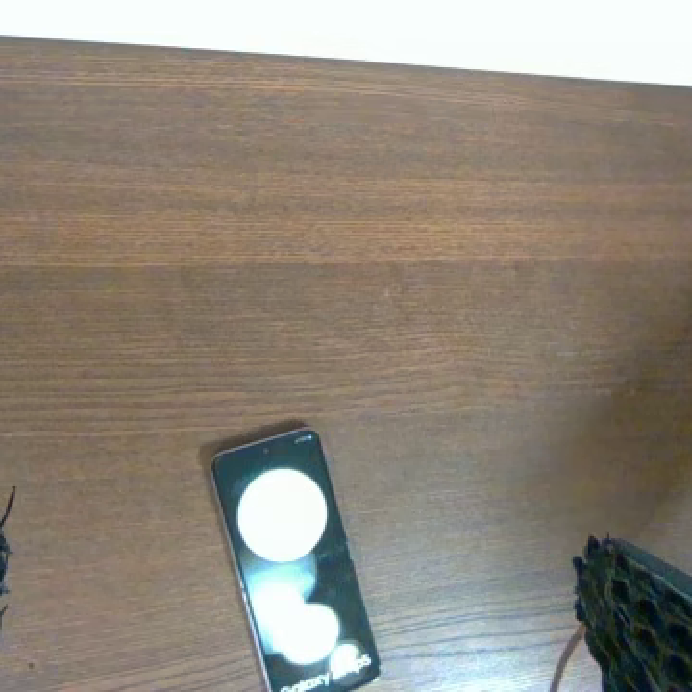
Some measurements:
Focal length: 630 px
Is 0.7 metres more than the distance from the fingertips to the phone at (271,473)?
yes

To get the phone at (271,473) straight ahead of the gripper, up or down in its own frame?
down

